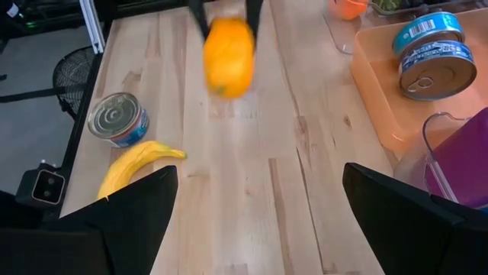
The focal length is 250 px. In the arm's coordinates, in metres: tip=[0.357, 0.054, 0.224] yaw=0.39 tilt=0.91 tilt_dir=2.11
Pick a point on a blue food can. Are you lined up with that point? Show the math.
Blue food can: pixel (436, 27)
Going straight down, the gripper lands at: (285, 245)
Gap right in the image ≈ 0.230 m
Gap up in the image ≈ 0.260 m
Image right, in the arm's axes = (cos(yaw), sin(yaw)) = (cos(0.39), sin(0.39)) = (0.925, 0.380)
Image up, in the arm's axes = (-sin(yaw), cos(yaw)) = (-0.380, 0.925)
Move = gap right × image right + gap up × image up = 0.230 × (0.925, 0.380) + 0.260 × (-0.380, 0.925) = (0.114, 0.328) m
Target = tip + move = (0.357, 0.054) + (0.114, 0.328) = (0.471, 0.382) m
Length of the move = √(0.114² + 0.328²) = 0.347 m
Lined up (within 0.02 m)? 0.347 ≥ 0.02, so no
